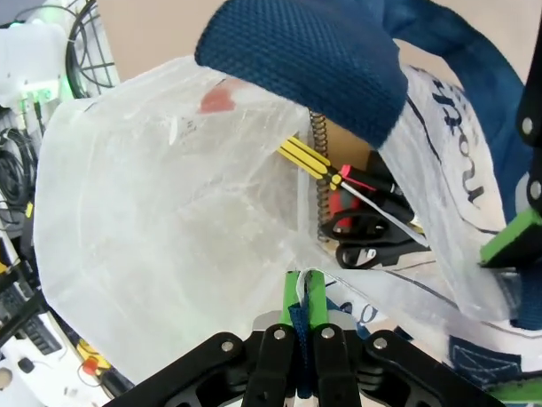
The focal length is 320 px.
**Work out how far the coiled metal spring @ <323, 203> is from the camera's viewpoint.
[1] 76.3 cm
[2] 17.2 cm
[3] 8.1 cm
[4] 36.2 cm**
4

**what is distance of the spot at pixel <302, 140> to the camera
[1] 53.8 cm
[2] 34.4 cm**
2

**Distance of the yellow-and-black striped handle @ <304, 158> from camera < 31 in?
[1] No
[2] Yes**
2

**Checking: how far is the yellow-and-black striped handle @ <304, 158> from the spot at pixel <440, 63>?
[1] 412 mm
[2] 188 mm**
2

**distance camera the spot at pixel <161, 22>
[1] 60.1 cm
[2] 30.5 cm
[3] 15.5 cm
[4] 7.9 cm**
2

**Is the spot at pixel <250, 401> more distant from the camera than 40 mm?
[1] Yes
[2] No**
1

